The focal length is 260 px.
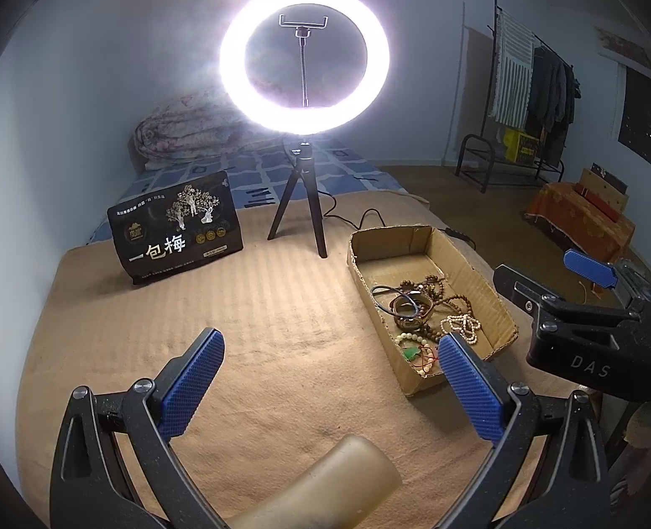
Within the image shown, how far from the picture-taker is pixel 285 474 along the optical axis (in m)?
0.199

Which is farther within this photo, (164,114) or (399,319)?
(164,114)

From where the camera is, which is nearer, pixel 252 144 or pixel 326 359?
pixel 326 359

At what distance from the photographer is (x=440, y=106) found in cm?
165.0

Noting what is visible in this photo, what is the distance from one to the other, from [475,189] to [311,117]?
5.698 ft

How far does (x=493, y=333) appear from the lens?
1.017 ft

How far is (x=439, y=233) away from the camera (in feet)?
1.402

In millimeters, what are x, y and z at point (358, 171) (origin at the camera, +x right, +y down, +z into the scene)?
(116, -329, 867)

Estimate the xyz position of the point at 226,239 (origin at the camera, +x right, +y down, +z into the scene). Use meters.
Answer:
(-0.181, -0.045, 0.448)

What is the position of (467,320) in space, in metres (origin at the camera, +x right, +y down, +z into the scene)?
(0.208, 0.083, 0.333)

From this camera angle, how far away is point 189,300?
38.0 cm

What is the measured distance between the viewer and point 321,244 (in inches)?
18.72

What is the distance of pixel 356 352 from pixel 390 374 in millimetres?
52

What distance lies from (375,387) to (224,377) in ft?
0.612

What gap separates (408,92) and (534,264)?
57.27 inches

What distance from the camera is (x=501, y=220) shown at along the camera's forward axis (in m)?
1.327

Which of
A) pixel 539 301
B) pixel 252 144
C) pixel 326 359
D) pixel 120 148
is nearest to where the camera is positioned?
pixel 539 301

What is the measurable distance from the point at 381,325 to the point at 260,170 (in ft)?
2.490

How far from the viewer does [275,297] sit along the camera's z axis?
39.4 cm

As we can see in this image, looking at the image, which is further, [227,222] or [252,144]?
[252,144]

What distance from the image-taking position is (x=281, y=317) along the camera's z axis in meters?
0.366

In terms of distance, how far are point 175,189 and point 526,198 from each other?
235.4 cm

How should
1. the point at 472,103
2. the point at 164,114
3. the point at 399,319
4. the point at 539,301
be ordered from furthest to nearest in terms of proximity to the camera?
1. the point at 472,103
2. the point at 164,114
3. the point at 399,319
4. the point at 539,301
